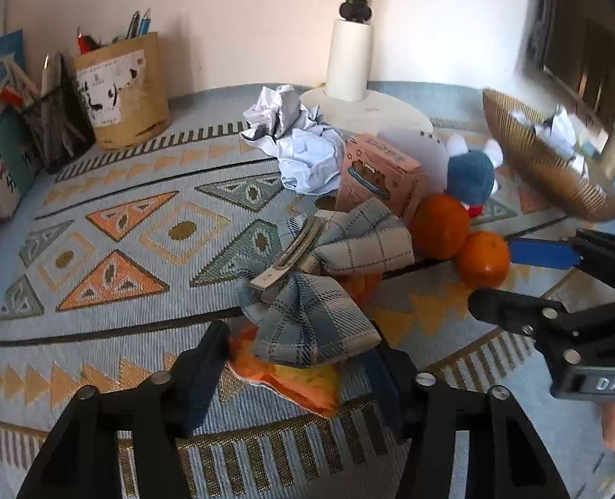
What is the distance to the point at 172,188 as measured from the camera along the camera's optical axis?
0.183 metres

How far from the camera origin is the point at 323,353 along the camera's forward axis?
7.4 cm

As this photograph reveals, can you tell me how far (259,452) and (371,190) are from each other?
137 mm

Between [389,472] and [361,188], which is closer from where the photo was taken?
[389,472]

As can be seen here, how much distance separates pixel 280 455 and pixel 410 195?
0.135 metres

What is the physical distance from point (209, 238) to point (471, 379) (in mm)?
168

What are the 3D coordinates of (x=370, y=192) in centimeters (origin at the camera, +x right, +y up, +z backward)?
(3.4, 3.1, -14.1)

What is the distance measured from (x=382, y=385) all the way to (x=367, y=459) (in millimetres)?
43

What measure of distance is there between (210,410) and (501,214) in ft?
0.855

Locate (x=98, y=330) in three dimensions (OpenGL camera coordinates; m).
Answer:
(-0.112, -0.043, -0.108)

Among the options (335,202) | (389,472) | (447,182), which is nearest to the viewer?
(389,472)

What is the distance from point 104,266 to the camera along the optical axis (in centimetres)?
13.4

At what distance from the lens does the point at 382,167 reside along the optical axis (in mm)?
126

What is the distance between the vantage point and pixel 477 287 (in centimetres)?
13.6

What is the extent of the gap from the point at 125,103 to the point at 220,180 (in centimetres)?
13.9

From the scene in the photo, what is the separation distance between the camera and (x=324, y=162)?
0.514 feet

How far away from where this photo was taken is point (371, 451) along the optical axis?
0.289 ft

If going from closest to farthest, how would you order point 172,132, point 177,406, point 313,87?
1. point 177,406
2. point 172,132
3. point 313,87

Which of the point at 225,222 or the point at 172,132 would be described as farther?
the point at 172,132

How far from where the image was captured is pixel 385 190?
0.432 feet

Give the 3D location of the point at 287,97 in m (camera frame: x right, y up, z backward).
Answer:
(-0.013, 0.112, -0.177)

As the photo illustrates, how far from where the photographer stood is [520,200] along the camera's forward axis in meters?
0.218

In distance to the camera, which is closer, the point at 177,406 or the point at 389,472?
the point at 177,406
